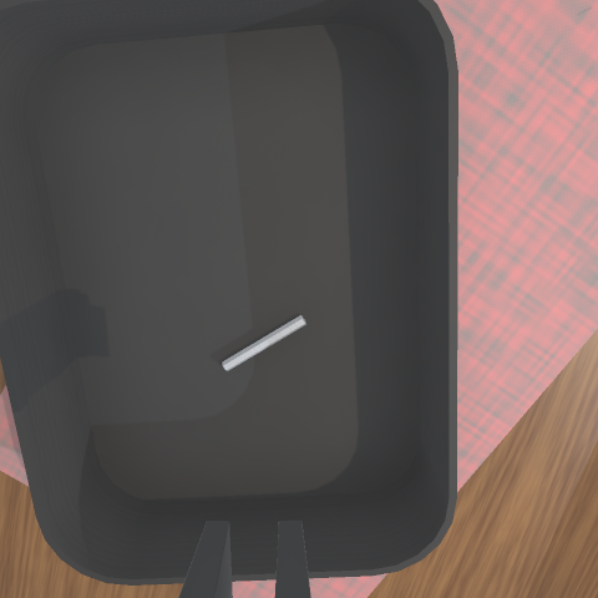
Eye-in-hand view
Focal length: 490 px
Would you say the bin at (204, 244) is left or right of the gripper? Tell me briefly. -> For the bin, it's left.
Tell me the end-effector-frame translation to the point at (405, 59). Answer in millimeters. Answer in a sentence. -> The move is 57 millimetres right, 139 millimetres up and 135 millimetres forward.
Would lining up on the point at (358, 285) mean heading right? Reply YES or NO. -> YES
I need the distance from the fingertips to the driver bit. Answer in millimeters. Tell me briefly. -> It measures 137 millimetres.
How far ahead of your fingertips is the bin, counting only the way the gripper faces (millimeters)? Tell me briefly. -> That'd be 142 millimetres.
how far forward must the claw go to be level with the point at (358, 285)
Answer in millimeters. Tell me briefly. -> Something like 140 millimetres.
